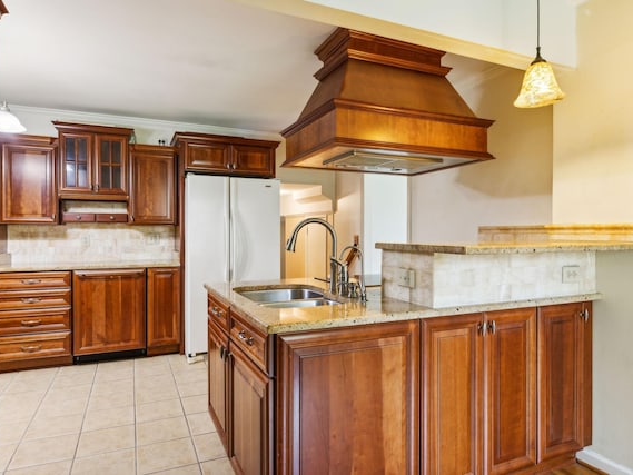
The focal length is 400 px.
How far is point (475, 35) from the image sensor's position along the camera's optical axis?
2.21 meters

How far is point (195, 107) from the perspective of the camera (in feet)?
13.3

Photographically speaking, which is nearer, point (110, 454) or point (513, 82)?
point (110, 454)

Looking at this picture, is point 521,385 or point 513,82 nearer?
point 521,385

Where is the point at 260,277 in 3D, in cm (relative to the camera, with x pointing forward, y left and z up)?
(433, 61, -44)

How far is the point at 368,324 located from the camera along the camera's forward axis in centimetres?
164

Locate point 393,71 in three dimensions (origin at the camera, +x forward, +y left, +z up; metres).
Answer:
(2.40, -0.46, 1.00)

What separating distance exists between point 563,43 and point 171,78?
281 cm

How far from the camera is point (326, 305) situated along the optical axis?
1958 mm

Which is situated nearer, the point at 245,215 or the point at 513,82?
the point at 513,82

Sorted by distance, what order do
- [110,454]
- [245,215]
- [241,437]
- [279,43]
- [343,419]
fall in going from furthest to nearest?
1. [245,215]
2. [279,43]
3. [110,454]
4. [241,437]
5. [343,419]

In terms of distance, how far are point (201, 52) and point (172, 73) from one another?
1.66ft

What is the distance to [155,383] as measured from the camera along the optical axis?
132 inches

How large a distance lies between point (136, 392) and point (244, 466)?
172cm

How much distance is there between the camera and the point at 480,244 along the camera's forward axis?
188 centimetres

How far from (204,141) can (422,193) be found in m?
2.32

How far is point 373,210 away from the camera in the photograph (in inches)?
197

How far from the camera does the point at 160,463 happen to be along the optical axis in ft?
7.21

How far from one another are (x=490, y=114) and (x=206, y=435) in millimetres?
3251

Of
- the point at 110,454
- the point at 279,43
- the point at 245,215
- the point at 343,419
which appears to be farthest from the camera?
the point at 245,215

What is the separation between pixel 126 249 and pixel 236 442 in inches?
126

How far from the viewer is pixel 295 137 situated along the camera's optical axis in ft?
8.17

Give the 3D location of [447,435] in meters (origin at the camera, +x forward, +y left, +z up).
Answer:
(1.81, -0.60, -0.91)
